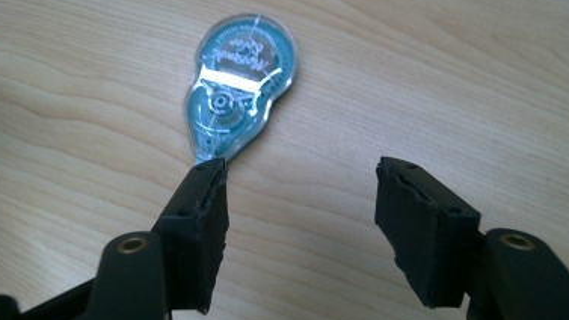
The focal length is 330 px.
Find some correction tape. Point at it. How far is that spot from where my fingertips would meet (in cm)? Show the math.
Where the fingertips would meet: pixel (300, 177), depth ≈ 11.2 cm
Correction tape: pixel (246, 52), depth ≈ 16.1 cm
Forward = object depth - fingertip depth = 16.1 - 11.2 = 4.9 cm
Right of the fingertips ≈ -2.2 cm
Down from the fingertips ≈ -5.9 cm
Distance = sqrt(forward^2 + right^2 + down^2) = sqrt(4.9^2 + (-2.2)^2 + (-5.9)^2) = 8.0 cm
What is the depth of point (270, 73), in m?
0.159
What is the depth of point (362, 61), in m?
0.172
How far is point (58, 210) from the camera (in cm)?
15.7
